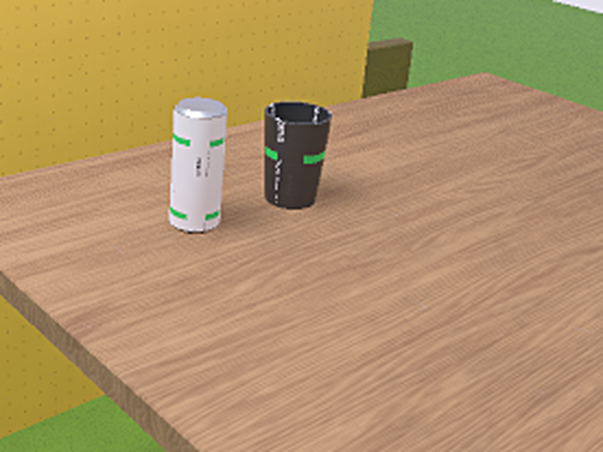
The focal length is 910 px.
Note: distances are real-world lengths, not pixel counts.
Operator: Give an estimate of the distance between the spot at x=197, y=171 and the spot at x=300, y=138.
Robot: 5.0 inches.
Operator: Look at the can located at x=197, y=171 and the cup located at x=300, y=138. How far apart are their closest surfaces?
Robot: 2.6 inches.
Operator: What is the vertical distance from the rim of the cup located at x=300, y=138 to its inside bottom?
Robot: 3.9 inches.
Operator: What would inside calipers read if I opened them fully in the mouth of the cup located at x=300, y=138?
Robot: 2.7 inches.
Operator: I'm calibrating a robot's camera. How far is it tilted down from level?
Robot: 26°.
